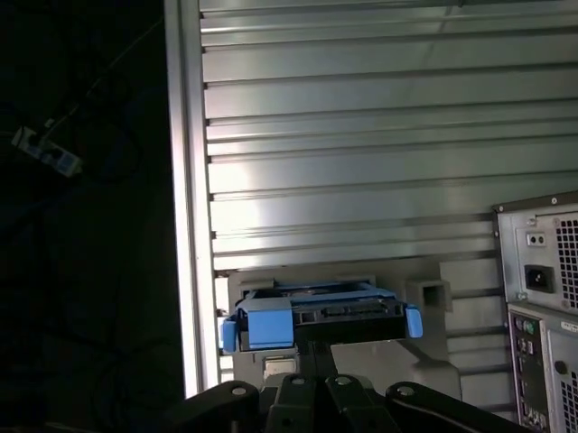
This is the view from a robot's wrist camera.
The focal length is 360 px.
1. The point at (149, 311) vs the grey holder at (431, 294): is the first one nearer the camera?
No
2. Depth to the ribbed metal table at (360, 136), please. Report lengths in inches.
14.8 in
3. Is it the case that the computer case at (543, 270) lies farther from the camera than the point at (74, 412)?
No
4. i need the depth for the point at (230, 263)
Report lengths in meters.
0.366 m
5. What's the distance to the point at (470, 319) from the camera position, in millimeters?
368 mm
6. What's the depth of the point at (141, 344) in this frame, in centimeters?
116.0 cm
